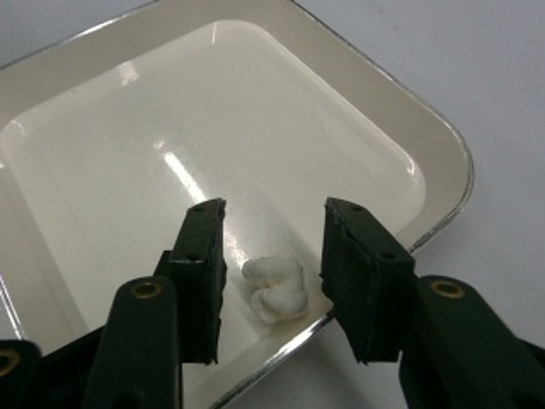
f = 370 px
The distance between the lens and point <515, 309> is twelve centimetres.
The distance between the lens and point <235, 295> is twelve centimetres.
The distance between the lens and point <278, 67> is seventeen centimetres.
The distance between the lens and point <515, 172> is fifteen centimetres.
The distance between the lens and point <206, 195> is thirteen centimetres.
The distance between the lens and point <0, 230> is eleven centimetres.
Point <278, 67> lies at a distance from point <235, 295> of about eleven centimetres.
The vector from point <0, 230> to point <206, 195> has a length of seven centimetres.
